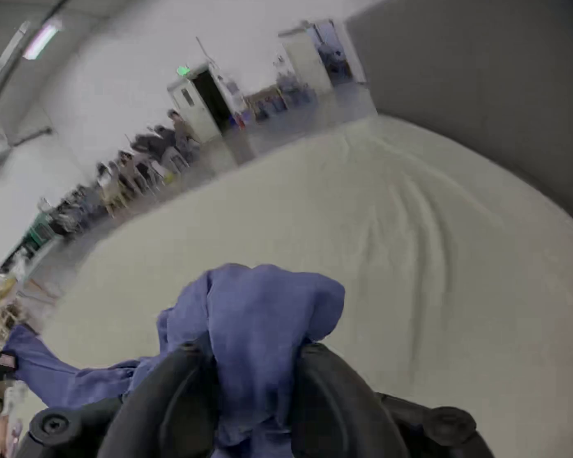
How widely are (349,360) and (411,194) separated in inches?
17.44

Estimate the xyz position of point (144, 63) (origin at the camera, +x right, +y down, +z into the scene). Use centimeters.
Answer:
(-394.0, -501.6, 490.4)

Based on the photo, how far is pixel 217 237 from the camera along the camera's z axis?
0.782m

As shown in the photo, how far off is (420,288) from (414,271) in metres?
0.040

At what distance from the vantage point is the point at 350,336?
34.4cm

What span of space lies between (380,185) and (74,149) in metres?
9.562

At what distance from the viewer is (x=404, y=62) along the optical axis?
2.095ft

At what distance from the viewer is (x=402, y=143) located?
815 mm

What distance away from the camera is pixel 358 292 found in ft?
1.331

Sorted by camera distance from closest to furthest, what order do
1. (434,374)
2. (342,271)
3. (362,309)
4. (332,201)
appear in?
1. (434,374)
2. (362,309)
3. (342,271)
4. (332,201)

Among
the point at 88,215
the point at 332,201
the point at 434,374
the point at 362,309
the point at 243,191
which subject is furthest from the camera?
the point at 88,215

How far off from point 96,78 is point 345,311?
883.2 cm

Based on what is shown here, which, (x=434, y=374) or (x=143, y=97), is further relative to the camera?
(x=143, y=97)

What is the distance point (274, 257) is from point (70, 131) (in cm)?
941.4

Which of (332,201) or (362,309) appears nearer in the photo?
(362,309)

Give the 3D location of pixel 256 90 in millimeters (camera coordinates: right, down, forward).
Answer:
(-745, -4029, 6007)

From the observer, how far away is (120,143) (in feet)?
19.734

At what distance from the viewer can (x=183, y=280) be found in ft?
2.107

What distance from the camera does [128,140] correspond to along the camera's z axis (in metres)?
6.037

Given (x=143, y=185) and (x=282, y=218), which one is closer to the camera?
(x=282, y=218)

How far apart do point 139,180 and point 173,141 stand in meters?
1.339

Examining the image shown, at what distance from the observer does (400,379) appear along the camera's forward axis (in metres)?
0.258

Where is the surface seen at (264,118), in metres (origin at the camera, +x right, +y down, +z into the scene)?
(-0.547, -3.116, 6.109)
